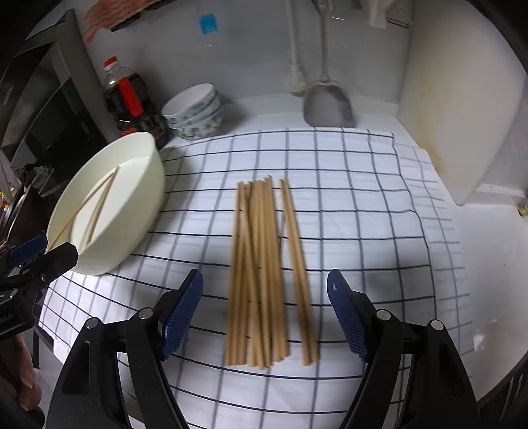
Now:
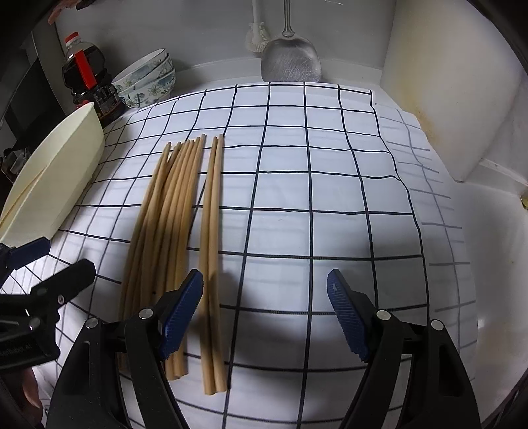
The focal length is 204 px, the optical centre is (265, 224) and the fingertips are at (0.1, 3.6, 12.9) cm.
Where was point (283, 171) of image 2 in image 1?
[338, 210]
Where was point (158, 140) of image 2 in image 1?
[225, 177]
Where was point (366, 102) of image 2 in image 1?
[389, 144]
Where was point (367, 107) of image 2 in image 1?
[390, 149]
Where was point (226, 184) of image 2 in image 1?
[300, 220]
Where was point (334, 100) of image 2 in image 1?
[365, 144]
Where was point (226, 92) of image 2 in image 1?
[279, 135]
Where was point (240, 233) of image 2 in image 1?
[316, 256]
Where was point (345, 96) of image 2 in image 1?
[374, 140]
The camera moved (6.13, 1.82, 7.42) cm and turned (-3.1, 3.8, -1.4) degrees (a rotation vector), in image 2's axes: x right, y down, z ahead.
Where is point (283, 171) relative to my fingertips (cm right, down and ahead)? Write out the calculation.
Same point in image 1: (338, 210)
Lens distortion: too large to triangulate
Depth: about 17.7 cm
Right of the camera: about 1.7 cm
Down from the camera: about -4.8 cm
Offset = (right, down, depth) - fingertips = (1.7, -4.8, 17.7) - (0.1, 3.6, 12.9) = (1.6, -8.4, 4.8) cm
Between the fingers? no
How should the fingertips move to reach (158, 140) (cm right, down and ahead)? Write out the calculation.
Same point in image 1: (225, 177)
Lens distortion: too large to triangulate
Depth: about 22.6 cm
Right of the camera: about -14.2 cm
Down from the camera: about -11.2 cm
Offset = (right, down, depth) - fingertips = (-14.2, -11.2, 22.6) - (0.1, 3.6, 12.9) = (-14.3, -14.8, 9.7) cm
Between the fingers? no
